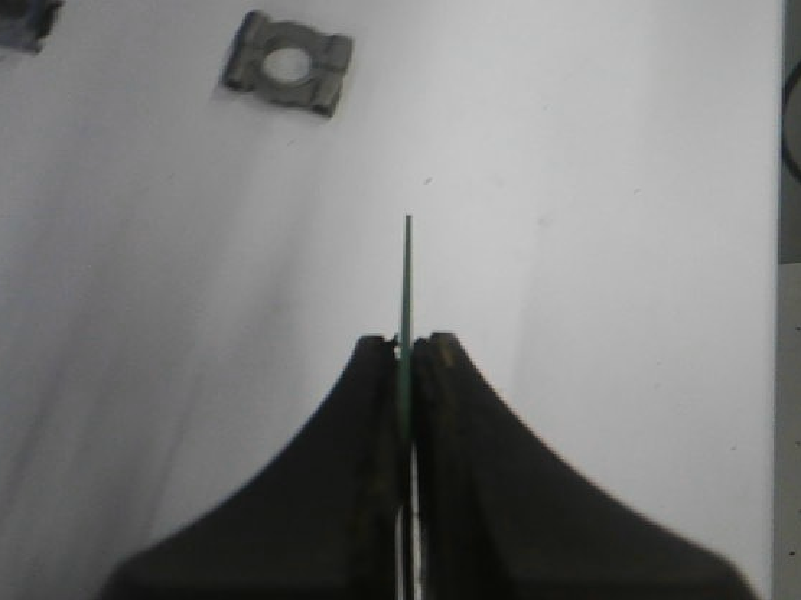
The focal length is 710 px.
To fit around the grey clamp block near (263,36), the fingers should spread 5 centimeters.
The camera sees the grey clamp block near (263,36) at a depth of 32 centimeters.
